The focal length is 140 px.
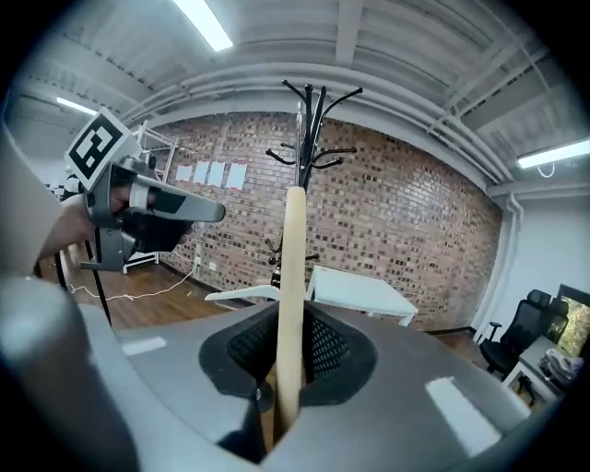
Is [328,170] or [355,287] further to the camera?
[328,170]

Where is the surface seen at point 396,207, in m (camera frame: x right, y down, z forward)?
(1.122, -0.282, 1.305)

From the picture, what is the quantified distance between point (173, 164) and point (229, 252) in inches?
64.58

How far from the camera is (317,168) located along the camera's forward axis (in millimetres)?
435

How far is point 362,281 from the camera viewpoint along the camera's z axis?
1235mm

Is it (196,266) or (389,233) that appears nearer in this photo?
(389,233)

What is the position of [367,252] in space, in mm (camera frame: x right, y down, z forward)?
(788, 197, 1386)

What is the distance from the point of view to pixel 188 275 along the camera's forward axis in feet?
5.50

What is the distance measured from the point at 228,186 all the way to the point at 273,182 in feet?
1.82

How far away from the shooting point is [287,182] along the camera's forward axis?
1.43m

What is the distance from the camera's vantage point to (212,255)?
160.4 cm

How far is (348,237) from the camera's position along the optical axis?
139.8 cm

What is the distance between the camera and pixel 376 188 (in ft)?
4.32

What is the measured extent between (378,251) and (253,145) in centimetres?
184.1

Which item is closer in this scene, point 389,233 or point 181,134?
point 389,233

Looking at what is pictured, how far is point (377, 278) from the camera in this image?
139.0 centimetres

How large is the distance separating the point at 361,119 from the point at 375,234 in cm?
133.0
